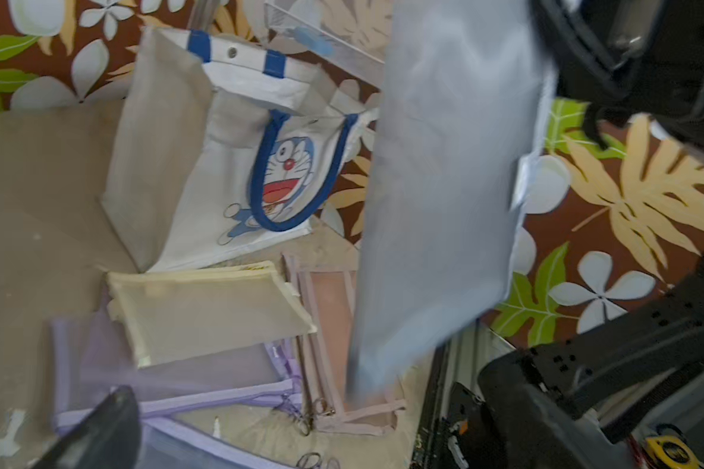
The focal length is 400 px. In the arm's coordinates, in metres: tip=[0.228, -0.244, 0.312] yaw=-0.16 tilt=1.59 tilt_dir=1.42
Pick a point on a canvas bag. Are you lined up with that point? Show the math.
Canvas bag: pixel (234, 145)
Going straight down, the gripper lands: below the image
Offset right in the image ≈ -0.057 m
Offset up in the image ≈ 0.346 m
Image right, in the arm's axes = (cos(yaw), sin(yaw)) = (cos(-0.16), sin(-0.16)) = (0.987, -0.159)
Image up, in the arm's axes = (-sin(yaw), cos(yaw)) = (0.159, 0.987)
Move = offset right × image right + offset up × image up = -0.057 × (0.987, -0.159) + 0.346 × (0.159, 0.987) = (-0.001, 0.351) m
Goal = tip + move = (0.228, -0.244) + (-0.001, 0.351) = (0.227, 0.107) m
Distance to move = √((-0.001)² + 0.351²) = 0.351 m
Lined up (within 0.02 m)? 0.351 ≥ 0.02, so no
